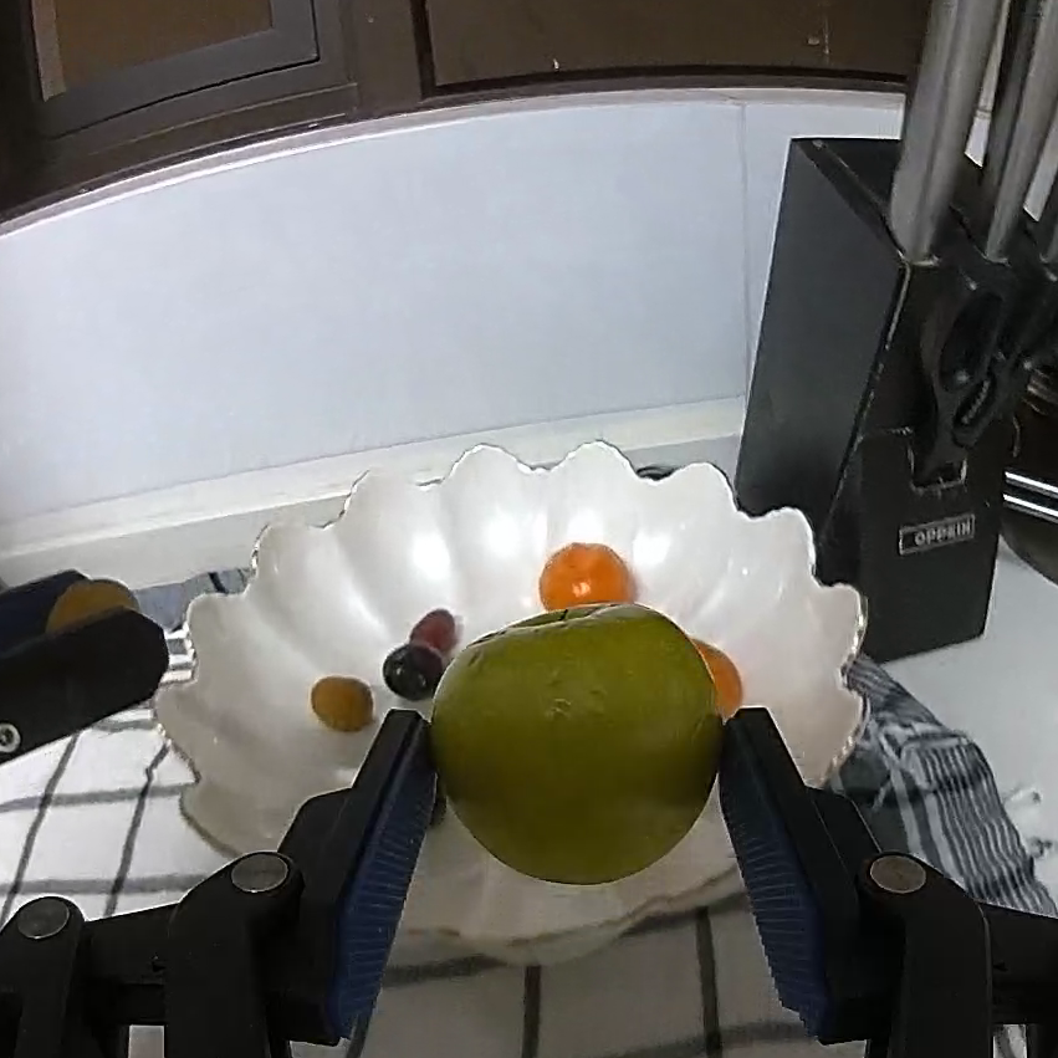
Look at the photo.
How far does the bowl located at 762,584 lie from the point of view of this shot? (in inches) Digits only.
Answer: 13.4
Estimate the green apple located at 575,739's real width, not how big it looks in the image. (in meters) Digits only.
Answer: 0.045
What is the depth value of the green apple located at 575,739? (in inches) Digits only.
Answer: 4.2
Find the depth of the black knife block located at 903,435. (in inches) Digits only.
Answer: 11.8
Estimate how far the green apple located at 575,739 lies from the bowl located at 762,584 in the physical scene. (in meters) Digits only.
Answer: 0.248
